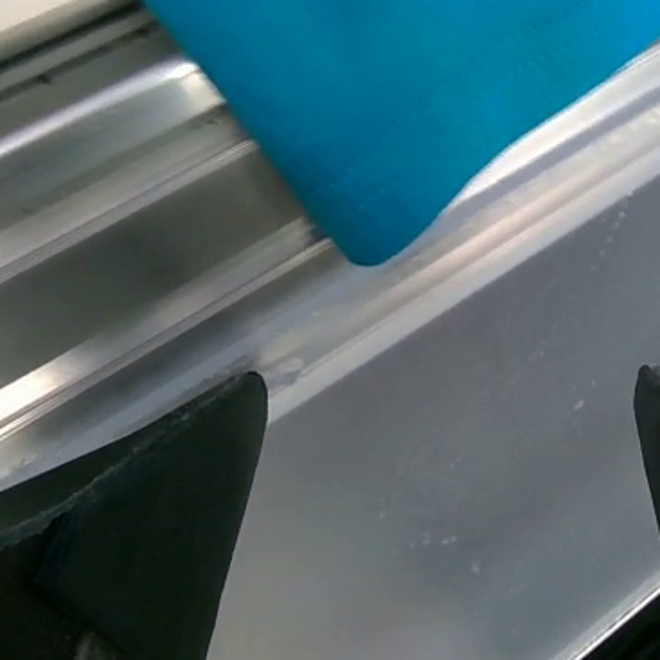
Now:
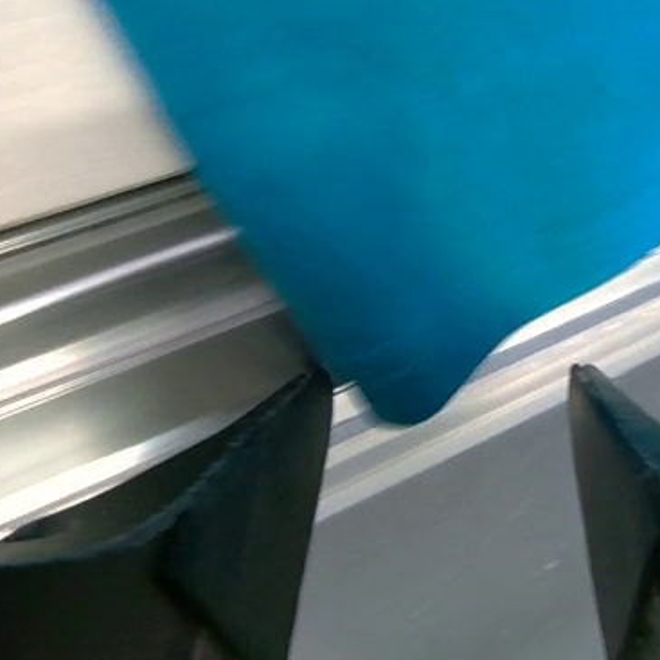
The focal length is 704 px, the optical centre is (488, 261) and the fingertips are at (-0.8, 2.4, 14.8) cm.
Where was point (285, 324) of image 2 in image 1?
[260, 165]
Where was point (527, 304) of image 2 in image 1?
[522, 115]
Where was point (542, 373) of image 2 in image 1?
[550, 197]
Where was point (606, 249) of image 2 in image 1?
[599, 43]
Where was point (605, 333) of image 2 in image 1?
[609, 147]
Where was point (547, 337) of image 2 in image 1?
[548, 157]
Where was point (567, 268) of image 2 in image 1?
[559, 69]
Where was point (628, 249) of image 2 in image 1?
[623, 42]
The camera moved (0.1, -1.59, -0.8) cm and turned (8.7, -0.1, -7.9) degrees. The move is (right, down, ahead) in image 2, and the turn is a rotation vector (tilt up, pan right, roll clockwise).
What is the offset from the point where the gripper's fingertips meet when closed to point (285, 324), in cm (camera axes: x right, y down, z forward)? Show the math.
In image 1: (260, 165)
Lens distortion: small
Without the rotation = (260, 165) rotated by (-8.7, 0.1, 7.9) degrees = (272, 242)
Shift in y = 242 - 324 = -82 px
Pixels from centre = 242 - 261 = -19 px
Depth = (focal length * move down - pixels from centre * move ahead) / shift = (704 * (-1.59) - (-19) * (-0.8)) / (-82) = (-1119.36 - 15.2) / (-82) = -1134.56 / (-82) = 13.8 cm
Right of the camera = (x - centre x) * depth / focal length = (285 - 488) * 13.8 / 704 = -4.0 cm
Down from the camera = (y - centre y) * depth / focal length = (324 - 261) * 13.8 / 704 = 1.2 cm
From the fingertips = (right, down, depth) - fingertips = (-4.0, 1.2, 13.8) - (-0.8, 2.4, 14.8) = (-3.2, -1.2, -1.0) cm
Between the fingers? maybe
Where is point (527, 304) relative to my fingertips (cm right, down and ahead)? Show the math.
In image 1: (522, 115)
Lens distortion: small
Without the rotation = (522, 115) rotated by (-8.7, 0.1, 7.9) degrees = (535, 230)
Shift in y = 230 - 304 = -74 px
Pixels from centre = 230 - 261 = -31 px
Depth = (focal length * move down - pixels from centre * move ahead) / shift = (704 * (-1.59) - (-31) * (-0.8)) / (-74) = (-1119.36 - 24.8) / (-74) = -1144.16 / (-74) = 15.5 cm
Right of the camera = (x - centre x) * depth / focal length = (527 - 488) * 15.5 / 704 = 0.9 cm
Down from the camera = (y - centre y) * depth / focal length = (304 - 261) * 15.5 / 704 = 0.9 cm
From the fingertips = (right, down, depth) - fingertips = (0.9, 0.9, 15.5) - (-0.8, 2.4, 14.8) = (1.7, -1.5, 0.7) cm
Between the fingers? maybe
